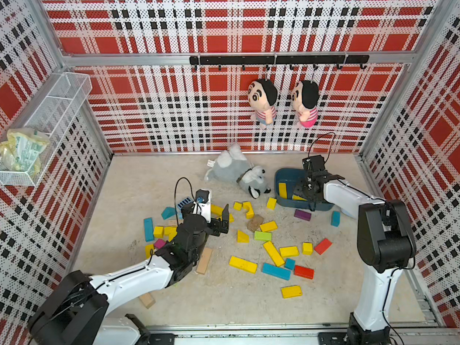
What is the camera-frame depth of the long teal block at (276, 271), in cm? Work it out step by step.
True span ≈ 9.7 cm
Edges: (262, 267), (291, 275)
Span in pixels = √((291 - 262)² + (275 - 267)²) = 30 px
Focal length ≈ 270 px
Depth = focal length · true span / span in pixels = 270 · 9.7 / 30 = 87.3 cm
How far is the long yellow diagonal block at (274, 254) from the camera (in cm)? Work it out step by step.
True span ≈ 9.1 cm
Edges: (266, 242), (281, 265)
Span in pixels = √((281 - 266)² + (265 - 242)²) = 27 px
Depth = focal length · true span / span in pixels = 270 · 9.1 / 27 = 91.0 cm
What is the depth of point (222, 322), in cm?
79.9
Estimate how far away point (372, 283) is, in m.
0.59
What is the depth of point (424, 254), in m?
0.92
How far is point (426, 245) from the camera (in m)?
0.91
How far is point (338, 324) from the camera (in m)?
0.81
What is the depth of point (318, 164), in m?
0.83
